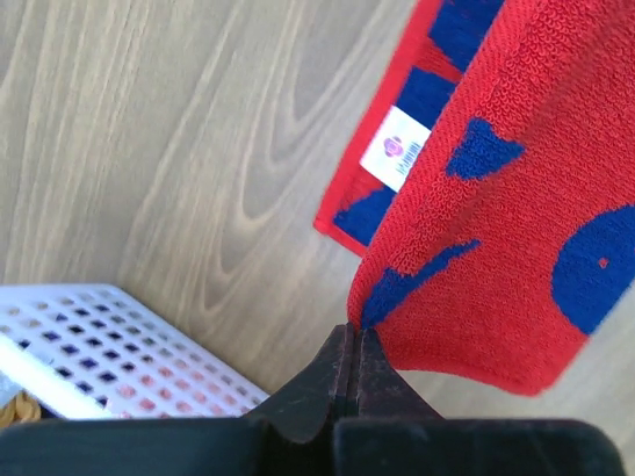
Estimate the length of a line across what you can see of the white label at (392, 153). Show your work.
Physical size: about 3.0 cm
Edges: (378, 178), (412, 119)
Size in pixels = sqrt((412 - 378)^2 + (178 - 119)^2) = 68 px
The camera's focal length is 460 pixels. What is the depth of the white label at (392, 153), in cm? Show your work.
Distance from the camera = focal length * physical size / size in pixels = 460 * 3.0 / 68 = 20.3 cm
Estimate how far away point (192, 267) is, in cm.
25.5
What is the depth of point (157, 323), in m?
0.255
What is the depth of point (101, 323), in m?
0.225
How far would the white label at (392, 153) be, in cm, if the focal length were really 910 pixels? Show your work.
Distance from the camera = focal length * physical size / size in pixels = 910 * 3.0 / 68 = 40.1 cm
